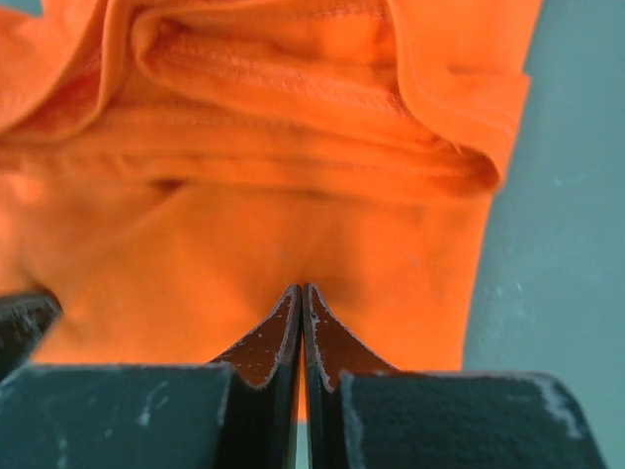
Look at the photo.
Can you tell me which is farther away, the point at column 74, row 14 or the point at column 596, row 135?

the point at column 596, row 135

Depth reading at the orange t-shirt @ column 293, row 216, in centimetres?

about 14.3 cm

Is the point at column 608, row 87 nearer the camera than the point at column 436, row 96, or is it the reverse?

the point at column 436, row 96

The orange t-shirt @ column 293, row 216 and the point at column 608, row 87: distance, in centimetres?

about 12.5 cm

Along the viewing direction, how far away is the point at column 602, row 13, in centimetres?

about 13.7 cm

